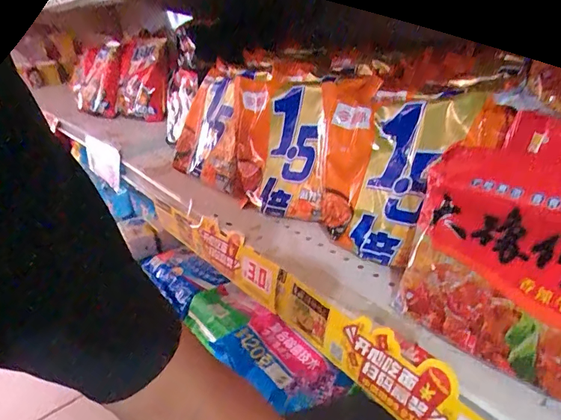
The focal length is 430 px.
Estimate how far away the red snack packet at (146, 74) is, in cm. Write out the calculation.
Endpoints: (152, 37), (145, 121)
Real size ≈ 18.4 cm
Apparent size = √((152 − 145)² + (121 − 37)²) = 84 px
Depth = focal length × real size / apparent size = 430 × 18.4 / 84 = 94.2 cm
